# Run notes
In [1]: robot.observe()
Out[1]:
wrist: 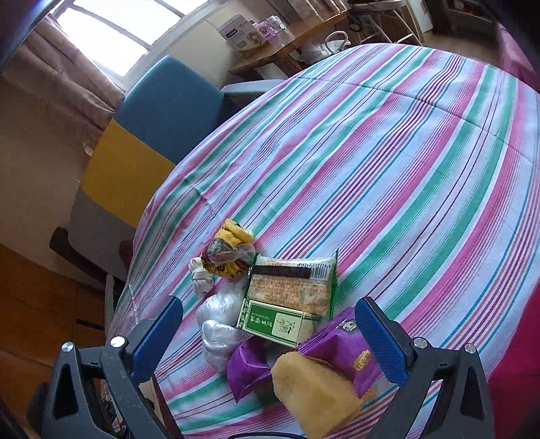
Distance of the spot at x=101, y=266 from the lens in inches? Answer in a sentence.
It's roughly 35.3 inches from the lens.
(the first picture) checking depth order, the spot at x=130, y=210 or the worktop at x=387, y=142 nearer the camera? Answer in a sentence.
The worktop at x=387, y=142 is closer to the camera.
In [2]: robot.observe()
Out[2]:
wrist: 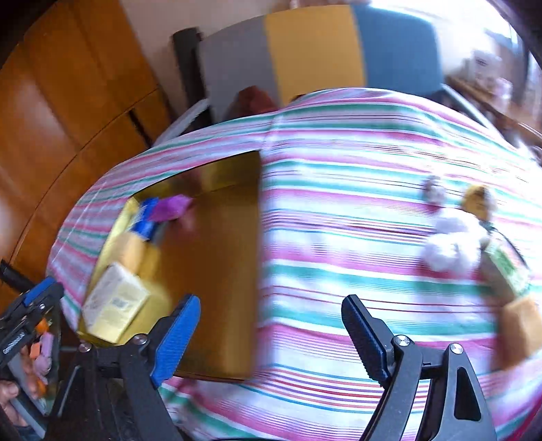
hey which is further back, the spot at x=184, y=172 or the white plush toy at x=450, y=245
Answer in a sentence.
The spot at x=184, y=172 is the farther one.
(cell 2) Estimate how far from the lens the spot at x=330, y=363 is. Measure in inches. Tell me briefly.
About 5.8 inches.
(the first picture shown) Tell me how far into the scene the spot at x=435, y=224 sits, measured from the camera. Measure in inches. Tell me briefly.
5.3 inches from the camera.
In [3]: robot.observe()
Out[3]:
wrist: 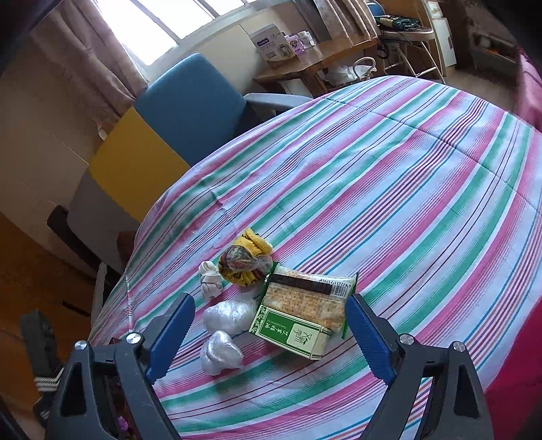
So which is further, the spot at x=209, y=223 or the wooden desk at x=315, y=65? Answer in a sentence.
The wooden desk at x=315, y=65 sits farther back.
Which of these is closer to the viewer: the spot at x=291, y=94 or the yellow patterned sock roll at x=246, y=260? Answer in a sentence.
The yellow patterned sock roll at x=246, y=260 is nearer.
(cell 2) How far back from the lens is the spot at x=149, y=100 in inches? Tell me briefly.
41.5 inches or so.
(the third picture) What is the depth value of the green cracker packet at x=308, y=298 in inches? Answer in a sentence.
That's 7.2 inches.
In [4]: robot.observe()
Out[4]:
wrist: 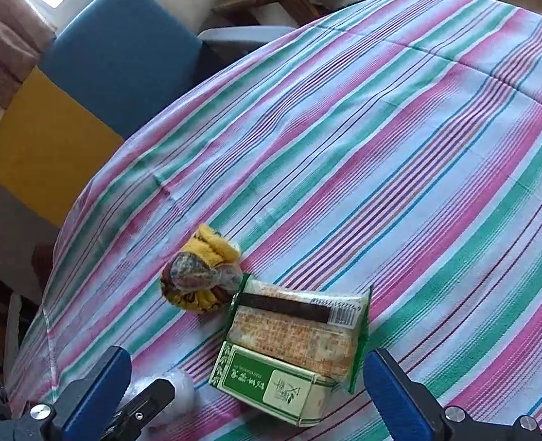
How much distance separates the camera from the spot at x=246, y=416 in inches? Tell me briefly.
Close to 6.7 inches.
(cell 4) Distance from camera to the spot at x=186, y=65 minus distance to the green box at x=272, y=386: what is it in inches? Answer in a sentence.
It's 24.5 inches farther away.
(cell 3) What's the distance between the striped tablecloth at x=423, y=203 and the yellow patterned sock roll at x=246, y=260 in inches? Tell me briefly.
Roughly 8.3 inches.
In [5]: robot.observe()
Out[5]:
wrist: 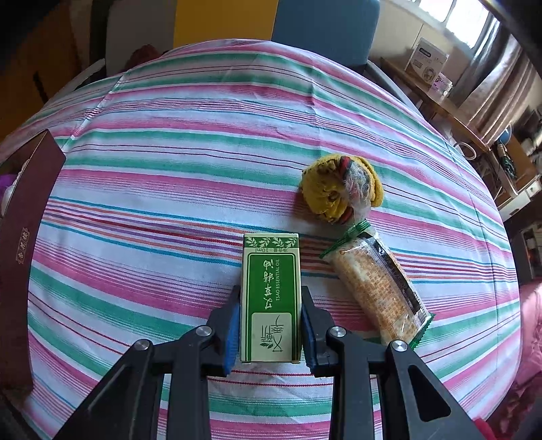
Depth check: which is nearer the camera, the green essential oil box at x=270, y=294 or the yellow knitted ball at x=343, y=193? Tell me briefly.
Should be the green essential oil box.
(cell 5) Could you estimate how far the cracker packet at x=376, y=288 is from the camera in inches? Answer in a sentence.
That's 4.8 inches.
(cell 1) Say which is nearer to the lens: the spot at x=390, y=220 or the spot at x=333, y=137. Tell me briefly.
Should be the spot at x=390, y=220.
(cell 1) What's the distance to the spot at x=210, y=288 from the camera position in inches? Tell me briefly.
10.7 inches.
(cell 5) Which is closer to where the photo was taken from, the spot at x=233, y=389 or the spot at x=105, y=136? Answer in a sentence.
I'd say the spot at x=233, y=389.
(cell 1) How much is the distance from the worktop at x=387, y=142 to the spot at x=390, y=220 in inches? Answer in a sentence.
That's roughly 3.9 inches.
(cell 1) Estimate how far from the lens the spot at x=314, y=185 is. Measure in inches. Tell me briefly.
About 9.3 inches from the camera.
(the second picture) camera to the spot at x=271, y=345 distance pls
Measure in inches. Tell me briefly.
Looks like 6.7 inches.
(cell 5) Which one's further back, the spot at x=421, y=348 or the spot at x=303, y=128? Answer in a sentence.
The spot at x=303, y=128, it's more distant.
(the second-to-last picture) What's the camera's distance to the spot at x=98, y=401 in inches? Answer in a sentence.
Its depth is about 2.7 inches.
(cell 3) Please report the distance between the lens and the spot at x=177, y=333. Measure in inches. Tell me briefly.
3.4 inches, roughly.
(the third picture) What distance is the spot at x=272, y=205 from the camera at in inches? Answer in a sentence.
I'd say 12.1 inches.
